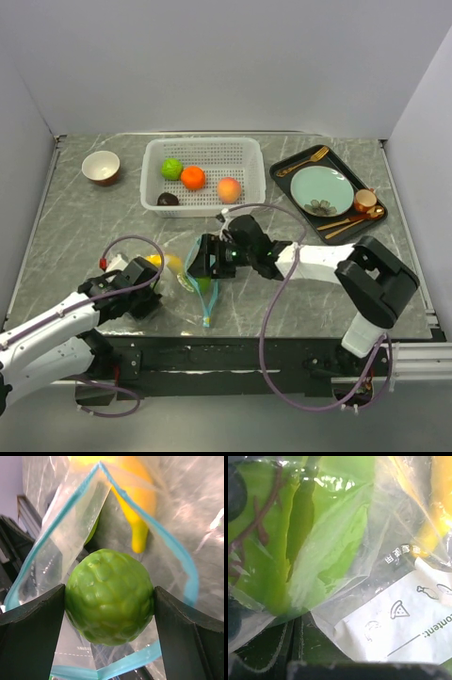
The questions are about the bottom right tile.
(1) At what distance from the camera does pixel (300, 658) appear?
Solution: Somewhere near 7.6 cm.
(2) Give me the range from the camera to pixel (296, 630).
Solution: About 10.2 cm.
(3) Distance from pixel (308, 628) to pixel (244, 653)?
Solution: The distance is about 3.0 cm.
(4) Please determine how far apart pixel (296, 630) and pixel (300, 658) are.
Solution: About 2.7 cm, straight-line.
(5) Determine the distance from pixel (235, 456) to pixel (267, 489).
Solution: Close to 1.6 cm.
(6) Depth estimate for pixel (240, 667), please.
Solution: That's 3.7 cm.
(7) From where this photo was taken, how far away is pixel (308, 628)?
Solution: It's 10.2 cm away.
